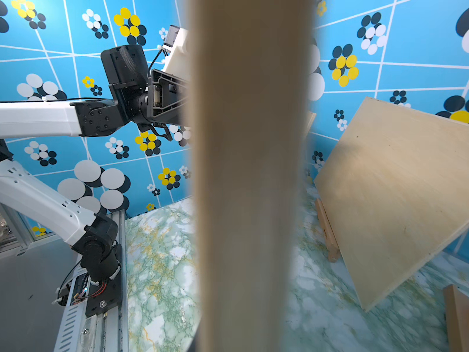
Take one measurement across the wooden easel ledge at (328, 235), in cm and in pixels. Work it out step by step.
Physical span ≈ 17.9 cm
Edge pixels: (320, 200), (335, 261)
Span in pixels = √((335 − 320)² + (261 − 200)²) = 63 px
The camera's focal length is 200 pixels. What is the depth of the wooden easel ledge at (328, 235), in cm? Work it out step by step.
Depth = focal length × physical span / span in pixels = 200 × 17.9 / 63 = 56.8 cm
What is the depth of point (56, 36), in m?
0.54
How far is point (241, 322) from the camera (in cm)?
6.4
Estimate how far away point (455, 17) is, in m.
0.40
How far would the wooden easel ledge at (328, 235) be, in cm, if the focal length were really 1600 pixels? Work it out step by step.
Depth = focal length × physical span / span in pixels = 1600 × 17.9 / 63 = 454.6 cm
